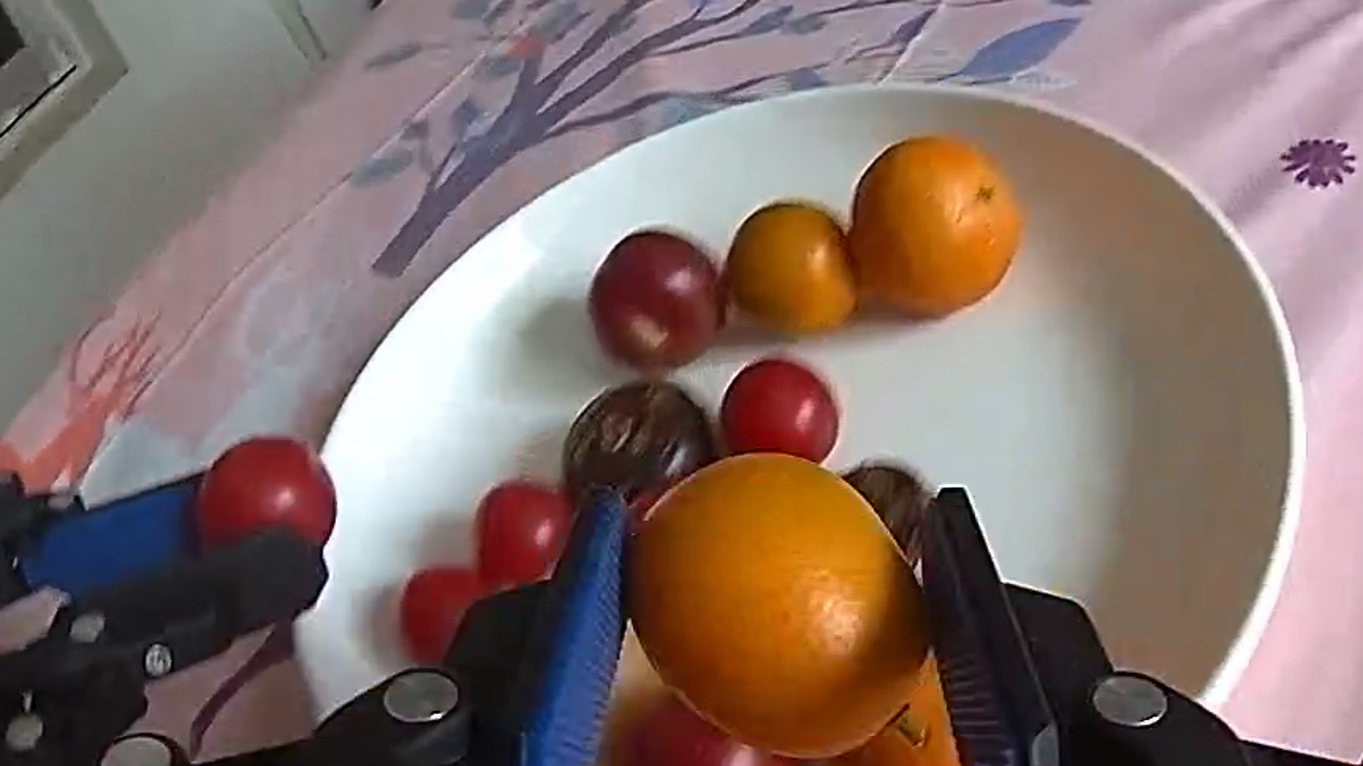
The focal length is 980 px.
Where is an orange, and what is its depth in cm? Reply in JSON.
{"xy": [782, 618], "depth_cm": 10.3}
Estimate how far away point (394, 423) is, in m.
0.28
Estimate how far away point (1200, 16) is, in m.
0.36
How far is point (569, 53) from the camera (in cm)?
49.4
